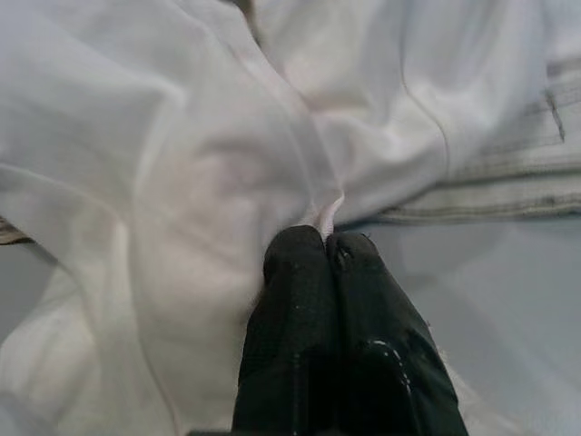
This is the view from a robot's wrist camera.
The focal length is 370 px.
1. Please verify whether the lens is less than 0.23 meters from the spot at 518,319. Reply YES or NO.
YES
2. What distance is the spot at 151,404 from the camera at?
about 9.4 centimeters
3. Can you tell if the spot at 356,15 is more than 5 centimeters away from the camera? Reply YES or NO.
YES
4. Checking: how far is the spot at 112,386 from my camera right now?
about 9.7 centimeters
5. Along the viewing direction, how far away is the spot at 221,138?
about 9.2 centimeters
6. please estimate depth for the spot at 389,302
about 6.5 centimeters
